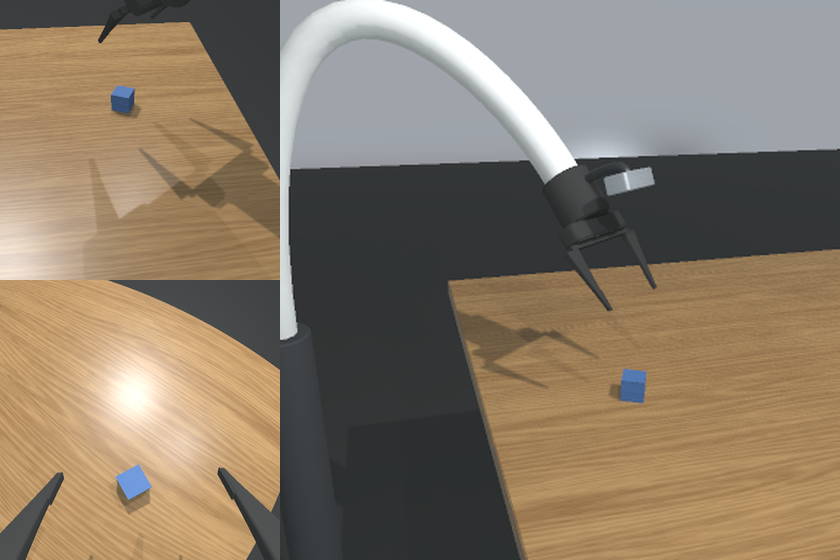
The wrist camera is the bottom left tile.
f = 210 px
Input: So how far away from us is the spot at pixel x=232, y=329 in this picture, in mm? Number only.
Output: 1222
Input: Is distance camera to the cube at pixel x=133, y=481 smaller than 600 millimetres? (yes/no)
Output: yes
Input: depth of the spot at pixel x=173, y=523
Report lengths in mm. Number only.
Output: 256
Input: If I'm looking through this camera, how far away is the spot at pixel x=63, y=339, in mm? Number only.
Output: 364
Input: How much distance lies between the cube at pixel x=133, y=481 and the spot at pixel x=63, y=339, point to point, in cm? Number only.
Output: 29.1
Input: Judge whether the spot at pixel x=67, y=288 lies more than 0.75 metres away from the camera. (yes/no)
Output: no
